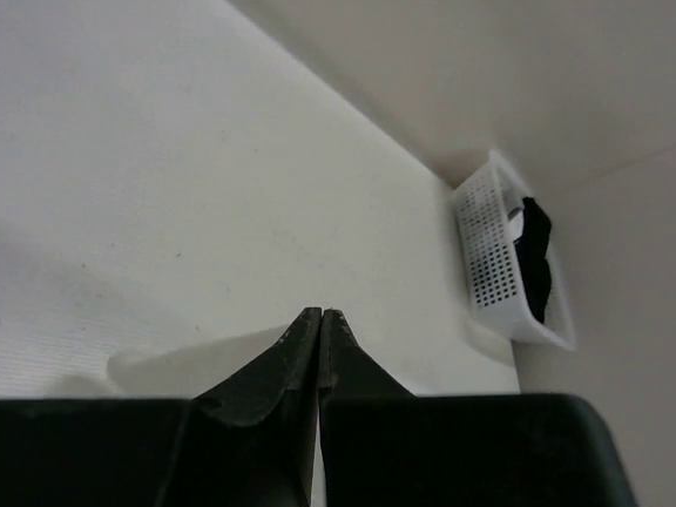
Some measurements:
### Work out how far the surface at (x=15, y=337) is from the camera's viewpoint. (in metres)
The camera is 0.280 m from the surface at (x=15, y=337).

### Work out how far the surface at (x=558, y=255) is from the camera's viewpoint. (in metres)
The camera is 0.948 m from the surface at (x=558, y=255).

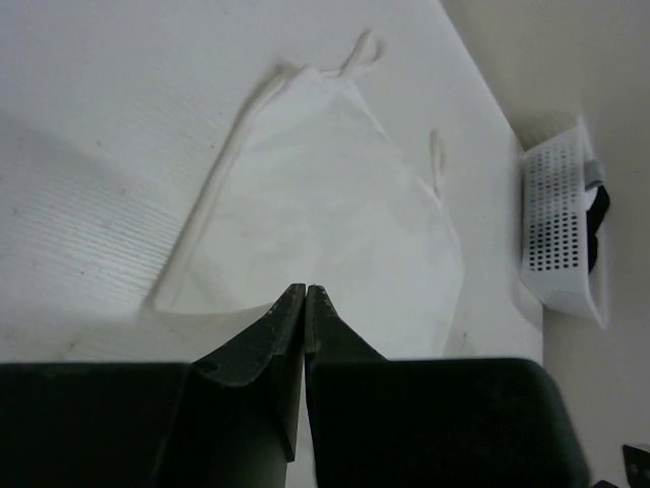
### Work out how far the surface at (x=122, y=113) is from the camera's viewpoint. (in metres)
The camera is 0.206 m from the surface at (x=122, y=113).

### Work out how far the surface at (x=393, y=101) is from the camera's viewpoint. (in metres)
The camera is 0.416 m from the surface at (x=393, y=101).

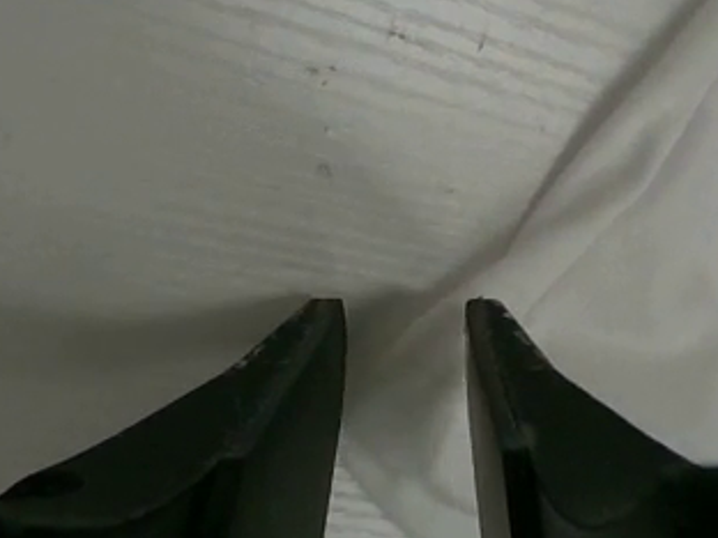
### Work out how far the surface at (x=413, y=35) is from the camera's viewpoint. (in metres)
The camera is 0.149 m from the surface at (x=413, y=35).

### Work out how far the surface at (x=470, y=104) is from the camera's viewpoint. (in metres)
The camera is 0.156 m from the surface at (x=470, y=104).

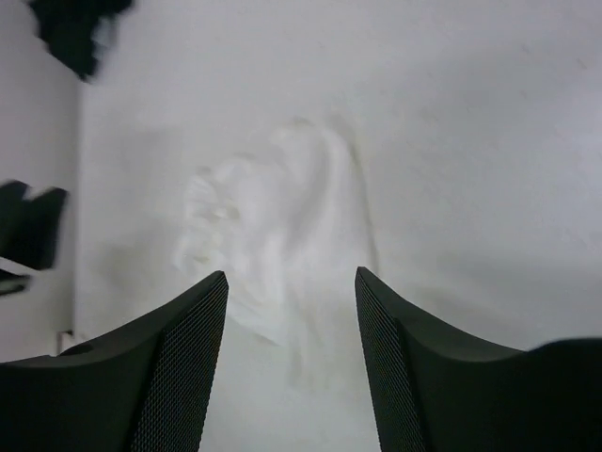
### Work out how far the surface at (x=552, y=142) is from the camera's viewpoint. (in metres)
The camera is 0.176 m from the surface at (x=552, y=142).

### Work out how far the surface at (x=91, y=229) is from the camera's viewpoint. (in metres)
The camera is 0.588 m from the surface at (x=91, y=229).

